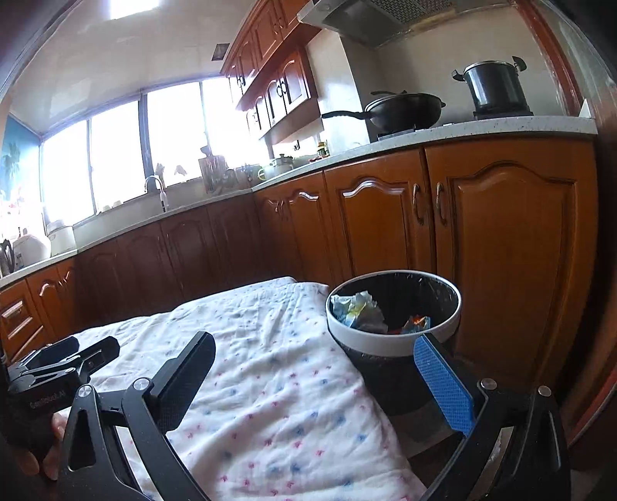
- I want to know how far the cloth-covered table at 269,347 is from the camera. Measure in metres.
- The camera is 0.319 meters from the cloth-covered table at 269,347.
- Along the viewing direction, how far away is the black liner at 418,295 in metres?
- It's roughly 0.388 meters from the lens.
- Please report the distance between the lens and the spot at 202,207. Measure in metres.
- That's 1.473 meters.
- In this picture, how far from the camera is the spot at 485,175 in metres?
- It's about 0.398 meters away.
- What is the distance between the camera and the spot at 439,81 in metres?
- 0.751 meters or so.
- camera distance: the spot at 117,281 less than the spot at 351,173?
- Nope
